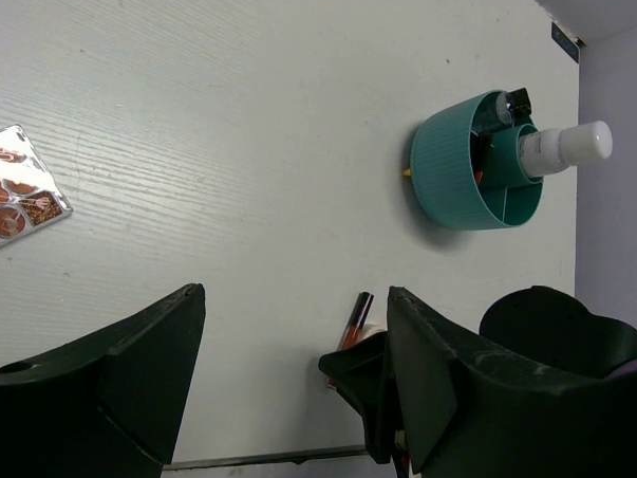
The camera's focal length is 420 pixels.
Tell me the distance from the viewpoint to the point at (11, 196).
Answer: 264 millimetres
I want to know how far the point at (518, 98) is from the camera.
Answer: 435 millimetres
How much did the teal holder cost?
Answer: Can't tell from the photo.
Give the depth of the point at (460, 169) relative to the camera.
Answer: 416 millimetres
is pixel (323, 55) further away than 200 millimetres from cam
Reply YES or NO.
Answer: YES
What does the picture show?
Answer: A pale tabletop seen past black gripper fingers, with a teal holder containing bottles, a slim brown tube with a dark cap, and a flat palette-like item at the left edge.
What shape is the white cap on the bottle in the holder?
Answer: It is a cylinder with a rounded end.
